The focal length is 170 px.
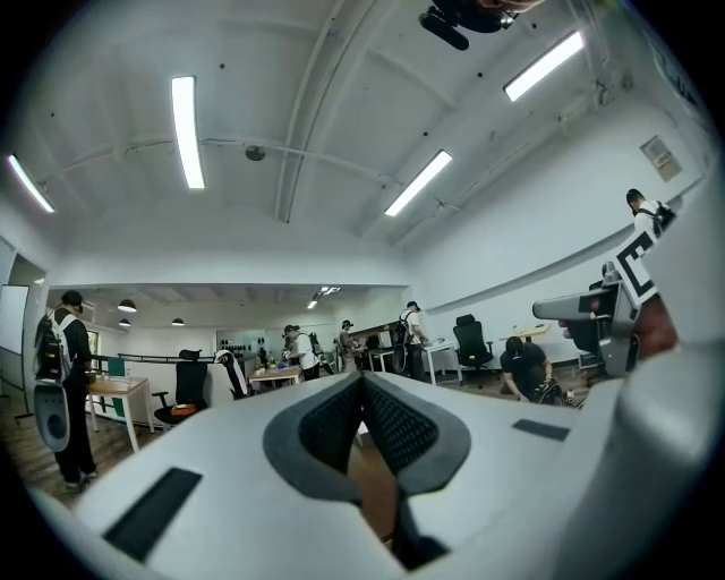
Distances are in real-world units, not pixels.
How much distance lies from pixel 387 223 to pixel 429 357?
2812 millimetres

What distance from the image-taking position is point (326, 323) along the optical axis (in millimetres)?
5470

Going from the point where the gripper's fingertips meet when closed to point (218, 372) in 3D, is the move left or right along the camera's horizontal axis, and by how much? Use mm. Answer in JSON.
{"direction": "left", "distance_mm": 1899}

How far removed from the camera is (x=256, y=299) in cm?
495.5

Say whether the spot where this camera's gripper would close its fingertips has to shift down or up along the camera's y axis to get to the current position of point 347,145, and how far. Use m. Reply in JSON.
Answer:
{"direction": "up", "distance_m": 2.010}

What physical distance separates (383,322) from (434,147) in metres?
4.840

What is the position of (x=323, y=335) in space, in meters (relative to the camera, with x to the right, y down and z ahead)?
(-1.258, 1.514, 5.381)

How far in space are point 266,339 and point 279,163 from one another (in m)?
4.746

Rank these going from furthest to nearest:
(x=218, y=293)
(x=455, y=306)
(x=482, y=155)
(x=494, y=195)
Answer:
(x=218, y=293) → (x=455, y=306) → (x=494, y=195) → (x=482, y=155)

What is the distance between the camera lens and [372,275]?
140.13 inches

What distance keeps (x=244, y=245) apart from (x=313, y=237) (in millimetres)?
1262

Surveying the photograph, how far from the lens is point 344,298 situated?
5837 millimetres

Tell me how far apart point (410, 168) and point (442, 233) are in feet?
5.098

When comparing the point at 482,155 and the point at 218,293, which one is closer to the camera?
the point at 482,155

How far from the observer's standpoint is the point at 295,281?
2769mm

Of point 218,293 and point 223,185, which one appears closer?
point 223,185

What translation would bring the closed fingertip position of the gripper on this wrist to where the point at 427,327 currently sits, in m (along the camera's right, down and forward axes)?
(1.558, 0.868, 3.774)

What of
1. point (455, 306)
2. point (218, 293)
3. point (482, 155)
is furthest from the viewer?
point (218, 293)

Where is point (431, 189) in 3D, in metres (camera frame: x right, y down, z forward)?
(1.240, -1.800, 2.701)

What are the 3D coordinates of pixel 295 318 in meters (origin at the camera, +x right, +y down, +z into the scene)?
(-2.166, 0.953, 5.276)

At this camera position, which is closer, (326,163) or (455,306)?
(326,163)

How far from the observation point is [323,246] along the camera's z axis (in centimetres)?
322.2

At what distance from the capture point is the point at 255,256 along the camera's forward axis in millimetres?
2548

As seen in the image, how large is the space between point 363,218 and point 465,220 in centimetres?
203.1

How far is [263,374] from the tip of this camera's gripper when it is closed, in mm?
3005

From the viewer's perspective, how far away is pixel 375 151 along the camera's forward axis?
6.665ft

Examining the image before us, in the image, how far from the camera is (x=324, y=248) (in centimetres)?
321.2
